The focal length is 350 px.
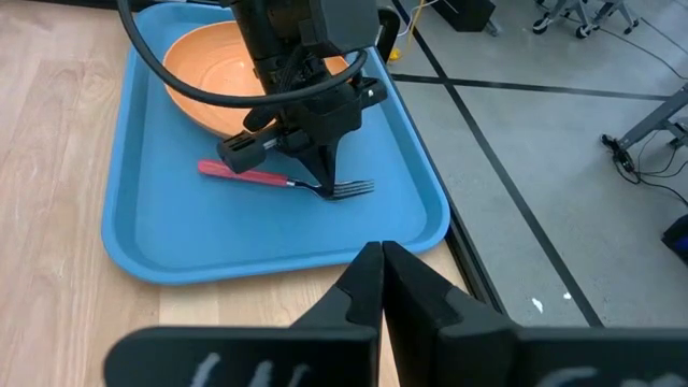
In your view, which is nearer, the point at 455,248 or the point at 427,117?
the point at 455,248

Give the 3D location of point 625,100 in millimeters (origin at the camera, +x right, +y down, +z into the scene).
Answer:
(2182, -738, 2691)

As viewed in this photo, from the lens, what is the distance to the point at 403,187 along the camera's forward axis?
1.420 ft

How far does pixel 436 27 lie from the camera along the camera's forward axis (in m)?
2.667

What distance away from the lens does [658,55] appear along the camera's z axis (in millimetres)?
3418

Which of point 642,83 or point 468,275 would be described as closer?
point 468,275

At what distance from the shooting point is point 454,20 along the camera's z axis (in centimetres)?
268.0

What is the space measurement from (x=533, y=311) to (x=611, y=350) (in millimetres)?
1583

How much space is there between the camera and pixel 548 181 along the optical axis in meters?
1.883

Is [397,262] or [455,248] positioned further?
[455,248]

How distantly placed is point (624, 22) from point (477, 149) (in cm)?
334.9

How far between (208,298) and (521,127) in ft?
7.347

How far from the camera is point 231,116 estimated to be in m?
0.429

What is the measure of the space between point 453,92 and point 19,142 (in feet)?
7.091

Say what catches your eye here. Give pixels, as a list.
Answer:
- red-handled fork (258, 175)

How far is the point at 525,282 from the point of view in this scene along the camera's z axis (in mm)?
1446

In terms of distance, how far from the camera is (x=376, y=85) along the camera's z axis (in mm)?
369

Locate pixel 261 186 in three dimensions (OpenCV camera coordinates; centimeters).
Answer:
(-9.2, -1.0, 38.5)
